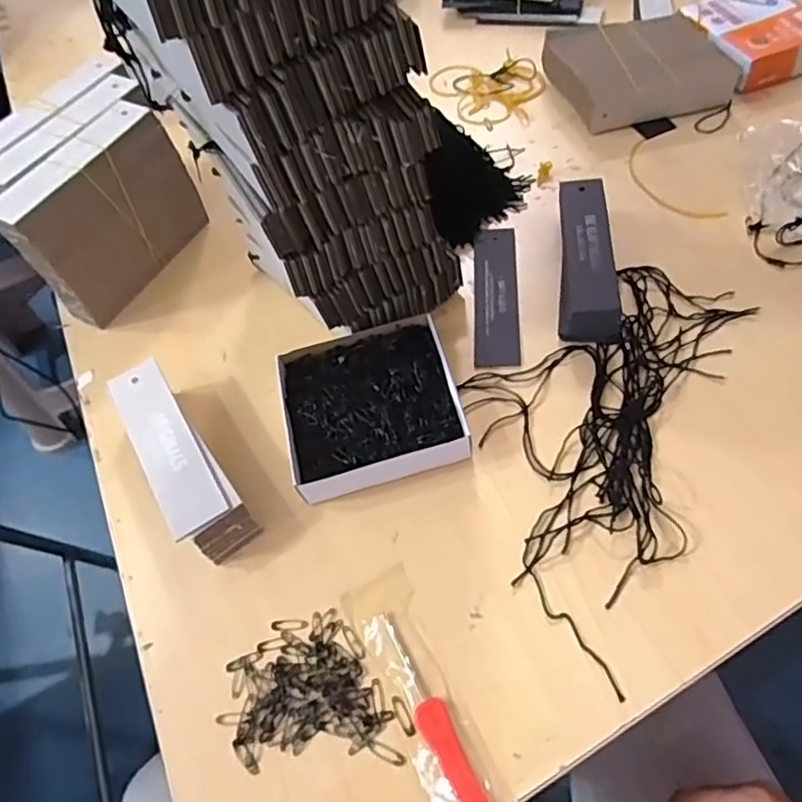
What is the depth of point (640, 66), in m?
0.539
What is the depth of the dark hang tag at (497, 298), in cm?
45.0
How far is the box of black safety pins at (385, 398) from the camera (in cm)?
39.2
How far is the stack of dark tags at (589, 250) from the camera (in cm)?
44.0
